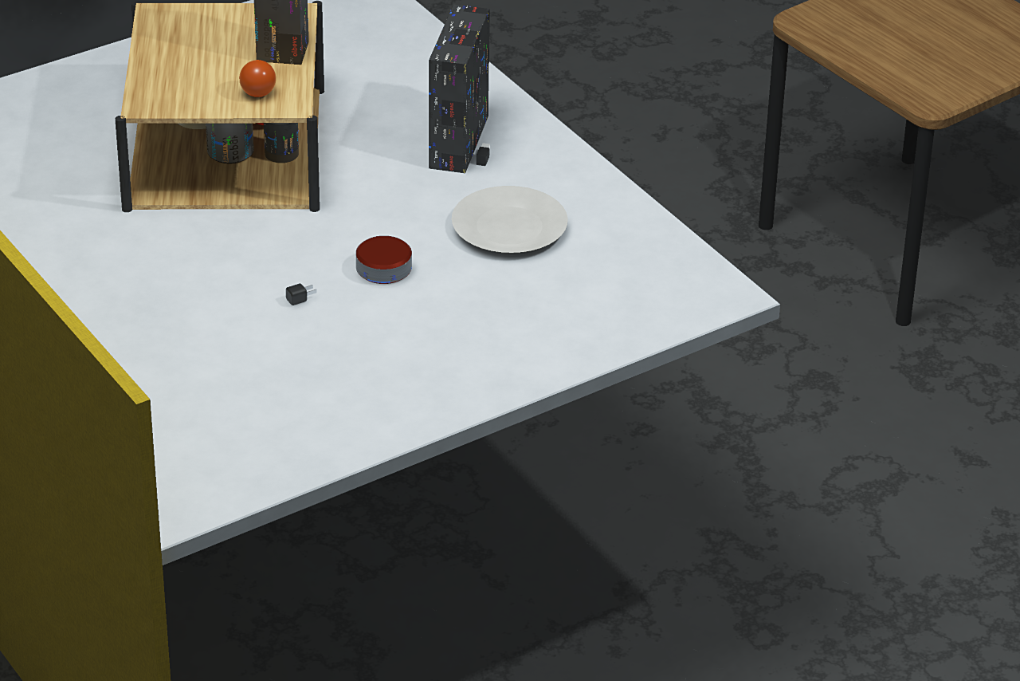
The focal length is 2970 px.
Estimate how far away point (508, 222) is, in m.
4.606
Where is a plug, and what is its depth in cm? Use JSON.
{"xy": [483, 155], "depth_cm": 472.6}
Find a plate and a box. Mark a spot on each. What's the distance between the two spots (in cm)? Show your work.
Plate: pixel (509, 218), depth ≈ 461.3 cm
Box: pixel (458, 88), depth ≈ 462.3 cm
Offset in the image plane ≈ 21.8 cm
Depth offset = 462.3 - 461.3 = 1.0 cm
Total distance = √(offset in the image plane² + depth offset²) = √(21.8² + 1.0²) = 21.8 cm
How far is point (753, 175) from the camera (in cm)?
584.6
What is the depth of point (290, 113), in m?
4.539
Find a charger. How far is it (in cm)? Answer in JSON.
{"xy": [298, 293], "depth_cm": 442.1}
